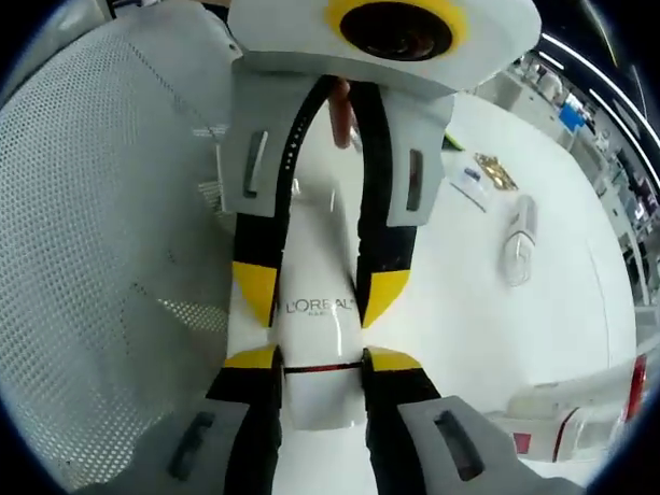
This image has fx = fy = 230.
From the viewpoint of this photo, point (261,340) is 129 millimetres away.
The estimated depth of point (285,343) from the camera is 109 millimetres.
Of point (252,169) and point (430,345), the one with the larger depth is point (430,345).
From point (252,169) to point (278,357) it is 87 millimetres.
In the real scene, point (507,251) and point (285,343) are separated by 210 millimetres, point to point.
